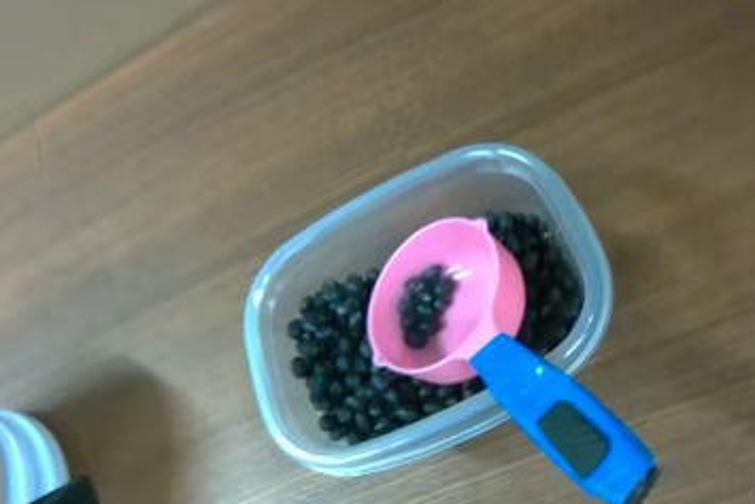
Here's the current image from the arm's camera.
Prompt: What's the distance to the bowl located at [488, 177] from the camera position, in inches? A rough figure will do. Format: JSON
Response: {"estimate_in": 12}

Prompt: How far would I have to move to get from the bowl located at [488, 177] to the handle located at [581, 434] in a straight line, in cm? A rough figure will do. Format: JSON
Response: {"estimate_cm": 13}

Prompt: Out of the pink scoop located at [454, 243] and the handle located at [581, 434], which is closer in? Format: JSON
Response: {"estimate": "handle"}

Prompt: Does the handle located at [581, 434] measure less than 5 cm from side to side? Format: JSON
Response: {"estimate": true}

